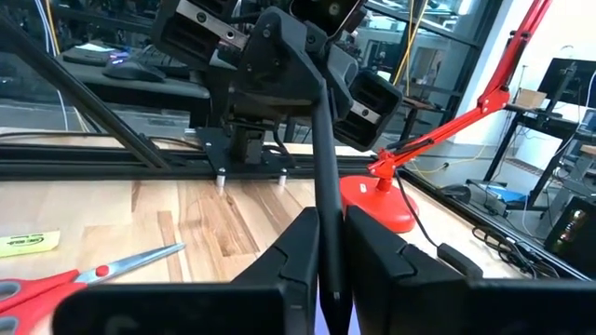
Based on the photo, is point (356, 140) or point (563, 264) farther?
point (563, 264)

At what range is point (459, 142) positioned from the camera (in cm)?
544.3

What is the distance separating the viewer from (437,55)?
4.845 m

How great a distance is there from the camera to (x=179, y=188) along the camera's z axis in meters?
0.433

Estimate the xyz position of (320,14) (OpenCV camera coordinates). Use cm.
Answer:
(1.2, -11.4, 22.2)

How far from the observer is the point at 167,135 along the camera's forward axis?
576 mm

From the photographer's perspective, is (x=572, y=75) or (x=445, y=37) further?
(x=445, y=37)

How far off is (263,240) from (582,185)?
131.07 inches

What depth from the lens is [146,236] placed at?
0.327m

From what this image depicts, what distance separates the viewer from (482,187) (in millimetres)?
3241

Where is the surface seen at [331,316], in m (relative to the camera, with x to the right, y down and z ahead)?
(0.007, 0.040, 0.081)

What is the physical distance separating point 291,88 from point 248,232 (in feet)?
0.846

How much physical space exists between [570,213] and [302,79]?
319.7cm

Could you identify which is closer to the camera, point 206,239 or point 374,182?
point 206,239

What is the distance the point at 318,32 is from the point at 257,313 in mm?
187

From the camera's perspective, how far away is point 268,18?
0.566 ft

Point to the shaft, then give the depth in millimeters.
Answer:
(318, 130), 126 millimeters

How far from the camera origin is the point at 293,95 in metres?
0.156
